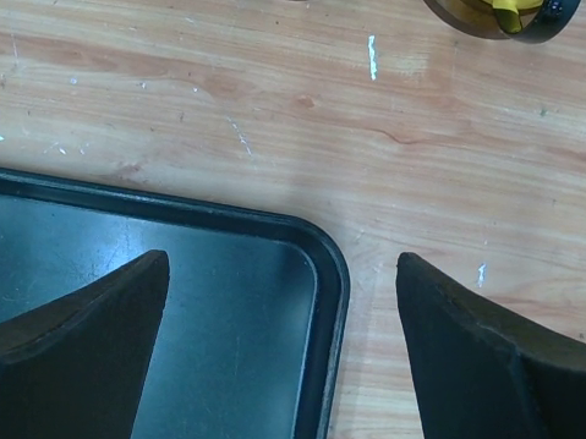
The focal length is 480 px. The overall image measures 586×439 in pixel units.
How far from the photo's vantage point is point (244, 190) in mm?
272

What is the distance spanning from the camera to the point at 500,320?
91 millimetres

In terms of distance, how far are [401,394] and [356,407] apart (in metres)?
0.027

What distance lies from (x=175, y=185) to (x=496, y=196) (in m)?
0.187

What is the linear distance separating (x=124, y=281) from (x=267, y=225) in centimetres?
14.1

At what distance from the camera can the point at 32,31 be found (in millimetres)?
267

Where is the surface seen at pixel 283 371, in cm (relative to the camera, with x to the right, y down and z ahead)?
(-0.5, 8.6, 27.3)

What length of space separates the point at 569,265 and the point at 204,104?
235 millimetres

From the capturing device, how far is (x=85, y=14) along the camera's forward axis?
267 millimetres

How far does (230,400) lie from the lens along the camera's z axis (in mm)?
273

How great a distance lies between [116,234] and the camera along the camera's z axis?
0.882 feet

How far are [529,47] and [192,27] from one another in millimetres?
199

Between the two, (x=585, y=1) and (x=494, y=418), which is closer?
(x=494, y=418)

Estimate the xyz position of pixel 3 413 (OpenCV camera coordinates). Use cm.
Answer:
(-4.2, 2.8, 7.0)

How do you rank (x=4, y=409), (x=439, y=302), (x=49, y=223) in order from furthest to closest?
1. (x=49, y=223)
2. (x=439, y=302)
3. (x=4, y=409)

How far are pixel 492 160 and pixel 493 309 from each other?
20.2 cm

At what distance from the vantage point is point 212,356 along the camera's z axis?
27.2cm

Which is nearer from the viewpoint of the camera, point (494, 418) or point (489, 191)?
point (494, 418)

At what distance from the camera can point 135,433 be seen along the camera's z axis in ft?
0.888

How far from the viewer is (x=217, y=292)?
271 mm

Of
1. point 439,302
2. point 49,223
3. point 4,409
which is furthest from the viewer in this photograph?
point 49,223

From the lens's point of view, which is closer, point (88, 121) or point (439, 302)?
point (439, 302)

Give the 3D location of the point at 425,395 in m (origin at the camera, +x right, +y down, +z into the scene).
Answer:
(0.033, 0.044, 0.119)
